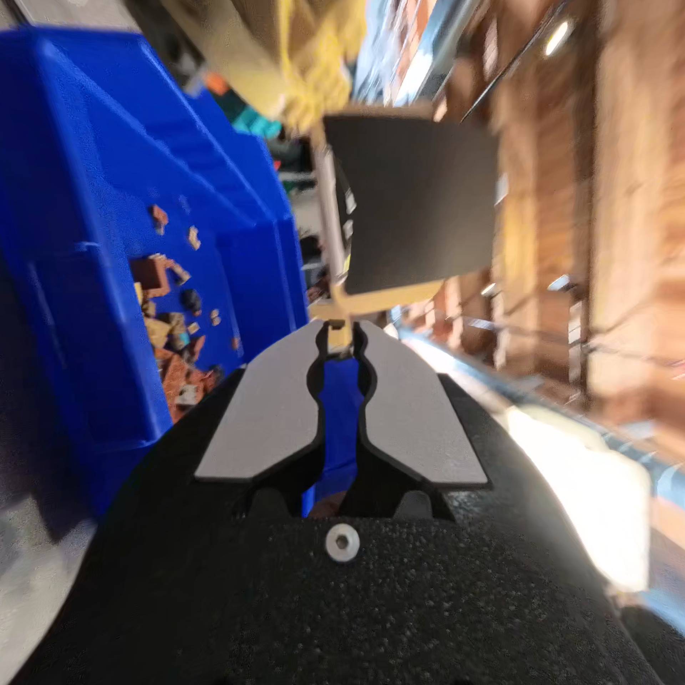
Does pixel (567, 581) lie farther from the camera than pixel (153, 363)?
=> no
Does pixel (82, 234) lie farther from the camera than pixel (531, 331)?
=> no
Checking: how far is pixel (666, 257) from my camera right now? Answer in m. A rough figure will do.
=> roughly 2.1 m
